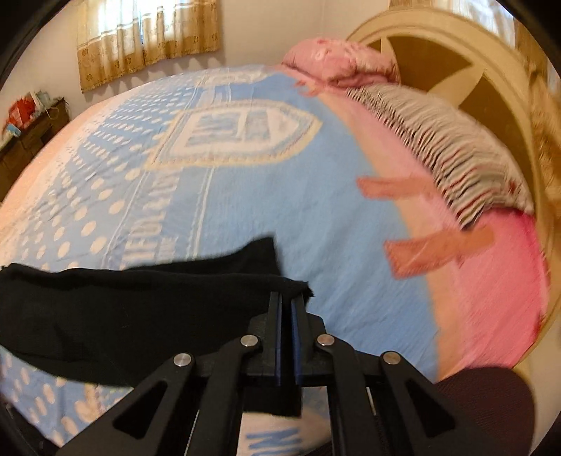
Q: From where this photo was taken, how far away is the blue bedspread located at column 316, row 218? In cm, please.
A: 25.3 cm
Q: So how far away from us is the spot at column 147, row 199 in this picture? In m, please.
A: 0.264 m
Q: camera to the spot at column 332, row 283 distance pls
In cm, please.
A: 20.7 cm
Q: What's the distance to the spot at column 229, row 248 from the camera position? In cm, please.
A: 22.4 cm
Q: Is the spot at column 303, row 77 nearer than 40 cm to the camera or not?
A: no
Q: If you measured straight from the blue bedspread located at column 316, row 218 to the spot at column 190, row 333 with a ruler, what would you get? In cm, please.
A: 18.4 cm
